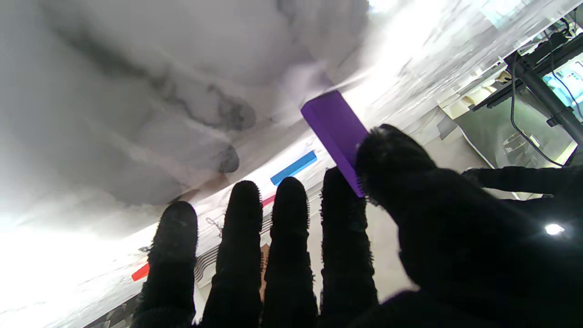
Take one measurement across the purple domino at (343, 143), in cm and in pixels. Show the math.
Physical size ≈ 1.7 cm
Edges: (329, 153), (365, 129)
Size in the image = √((365 − 329)² + (153 − 129)²) = 43 px
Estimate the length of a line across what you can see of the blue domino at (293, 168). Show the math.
Physical size ≈ 4.3 cm
Edges: (272, 182), (315, 154)
Size in the image = √((315 − 272)² + (182 − 154)²) = 51 px
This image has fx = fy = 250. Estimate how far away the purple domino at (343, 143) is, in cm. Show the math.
Depth = focal length × physical size / size in the image = 250 × 1.7 / 43 = 9.9 cm
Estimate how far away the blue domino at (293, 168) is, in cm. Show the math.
Depth = focal length × physical size / size in the image = 250 × 4.3 / 51 = 21.1 cm
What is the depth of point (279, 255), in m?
0.101
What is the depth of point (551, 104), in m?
0.706
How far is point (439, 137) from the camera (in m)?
1.022
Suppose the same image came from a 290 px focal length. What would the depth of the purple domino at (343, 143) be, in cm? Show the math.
Depth = focal length × physical size / size in the image = 290 × 1.7 / 43 = 11.5 cm
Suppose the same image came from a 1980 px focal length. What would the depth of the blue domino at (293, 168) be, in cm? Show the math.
Depth = focal length × physical size / size in the image = 1980 × 4.3 / 51 = 166.9 cm
